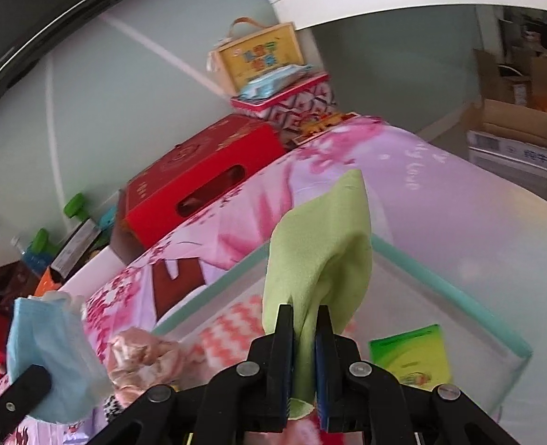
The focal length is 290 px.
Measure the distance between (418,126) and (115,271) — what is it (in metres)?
1.180

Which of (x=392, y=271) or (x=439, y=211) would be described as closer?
(x=392, y=271)

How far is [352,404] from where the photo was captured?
0.065 metres

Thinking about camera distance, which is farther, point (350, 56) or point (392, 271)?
point (350, 56)

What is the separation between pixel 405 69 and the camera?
0.917m

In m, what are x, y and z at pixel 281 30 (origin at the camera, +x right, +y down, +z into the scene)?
(0.010, -0.480, 0.603)

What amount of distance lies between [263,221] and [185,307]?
0.148 m

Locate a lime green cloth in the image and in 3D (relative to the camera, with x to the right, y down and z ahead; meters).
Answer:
(322, 253), at (0.019, 0.012, 0.110)

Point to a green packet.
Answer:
(412, 356)

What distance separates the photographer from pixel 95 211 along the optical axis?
27.35 inches

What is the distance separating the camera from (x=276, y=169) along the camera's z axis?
0.443m

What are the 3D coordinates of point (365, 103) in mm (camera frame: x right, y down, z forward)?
(314, -422, 913)

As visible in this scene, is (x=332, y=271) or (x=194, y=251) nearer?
(x=332, y=271)

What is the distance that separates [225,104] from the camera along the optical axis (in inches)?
29.29

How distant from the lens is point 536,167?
0.330m

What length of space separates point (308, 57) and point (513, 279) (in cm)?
69.9

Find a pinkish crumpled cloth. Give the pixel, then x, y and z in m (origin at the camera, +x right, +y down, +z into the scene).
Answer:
[144,356], at (-0.105, 0.105, 0.196)

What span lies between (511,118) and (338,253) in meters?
0.598

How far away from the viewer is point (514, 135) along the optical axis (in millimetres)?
421

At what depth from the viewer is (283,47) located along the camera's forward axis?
62.9 cm
